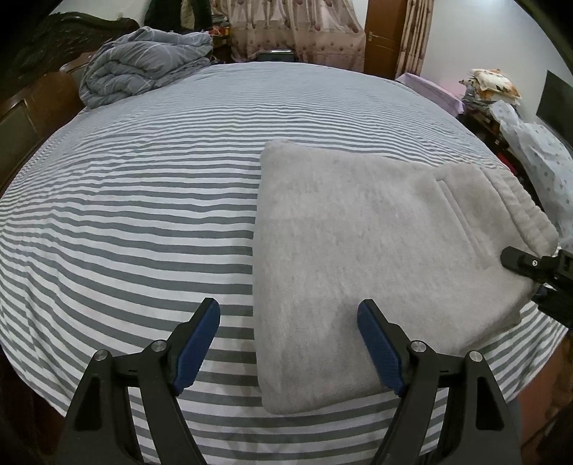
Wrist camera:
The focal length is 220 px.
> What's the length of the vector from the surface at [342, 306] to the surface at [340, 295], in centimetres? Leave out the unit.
0.6
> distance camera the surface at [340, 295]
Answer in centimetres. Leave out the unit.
12.0
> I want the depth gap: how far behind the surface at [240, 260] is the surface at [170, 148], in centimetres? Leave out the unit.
10.5
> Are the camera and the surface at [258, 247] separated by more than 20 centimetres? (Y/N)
N
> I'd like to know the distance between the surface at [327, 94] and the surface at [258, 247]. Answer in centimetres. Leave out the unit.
56.4
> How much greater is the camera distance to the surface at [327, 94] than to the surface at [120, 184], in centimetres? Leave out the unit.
27.9
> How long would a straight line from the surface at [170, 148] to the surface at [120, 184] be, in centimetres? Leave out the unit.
9.6
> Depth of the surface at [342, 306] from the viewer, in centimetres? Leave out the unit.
11.7
